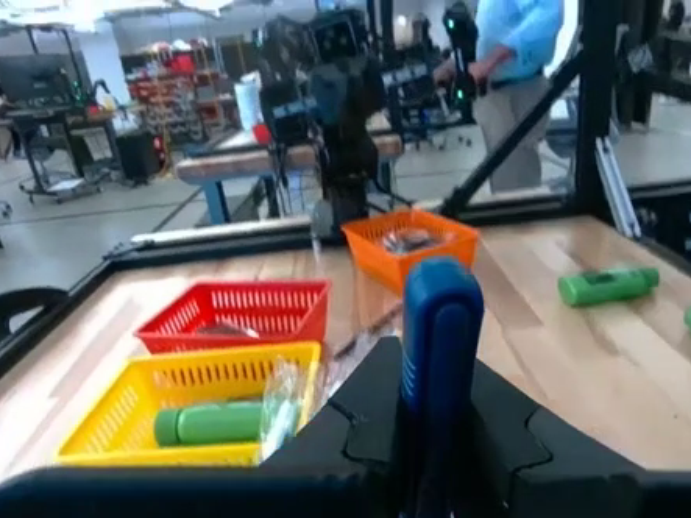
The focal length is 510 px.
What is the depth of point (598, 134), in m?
0.758
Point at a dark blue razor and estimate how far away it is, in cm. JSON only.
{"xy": [442, 337], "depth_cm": 7.2}
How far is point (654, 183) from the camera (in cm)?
84.1
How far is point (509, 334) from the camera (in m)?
0.497
